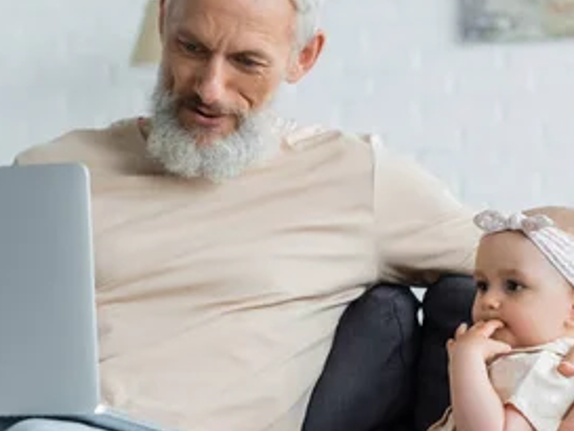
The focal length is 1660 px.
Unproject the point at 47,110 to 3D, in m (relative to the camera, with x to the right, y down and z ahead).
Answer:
(-0.70, -0.31, 4.85)

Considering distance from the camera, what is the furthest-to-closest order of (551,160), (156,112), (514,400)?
(551,160) → (156,112) → (514,400)

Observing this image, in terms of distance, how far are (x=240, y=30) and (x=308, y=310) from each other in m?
0.40

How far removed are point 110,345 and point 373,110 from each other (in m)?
2.62

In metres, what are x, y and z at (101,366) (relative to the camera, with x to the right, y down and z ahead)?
(-0.24, 0.20, 2.17)

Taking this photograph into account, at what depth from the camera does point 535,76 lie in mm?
4631

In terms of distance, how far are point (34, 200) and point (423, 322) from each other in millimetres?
815

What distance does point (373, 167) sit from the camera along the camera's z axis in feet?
7.52

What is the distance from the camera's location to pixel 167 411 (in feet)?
6.92

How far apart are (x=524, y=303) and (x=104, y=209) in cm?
60

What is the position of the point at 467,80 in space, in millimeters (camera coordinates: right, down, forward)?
(510, -380, 4672)

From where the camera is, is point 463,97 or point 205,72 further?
point 463,97

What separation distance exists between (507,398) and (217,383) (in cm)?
38

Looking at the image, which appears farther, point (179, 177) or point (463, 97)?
point (463, 97)

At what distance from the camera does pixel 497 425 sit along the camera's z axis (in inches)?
76.9

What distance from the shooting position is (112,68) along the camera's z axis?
15.9ft

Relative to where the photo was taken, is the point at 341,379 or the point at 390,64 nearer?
the point at 341,379

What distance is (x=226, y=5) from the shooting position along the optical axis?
2298mm

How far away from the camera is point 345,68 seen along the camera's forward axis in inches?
186

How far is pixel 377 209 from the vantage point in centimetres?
227

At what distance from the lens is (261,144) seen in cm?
229

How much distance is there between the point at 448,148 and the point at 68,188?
310 centimetres

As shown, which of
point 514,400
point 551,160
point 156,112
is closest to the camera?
point 514,400
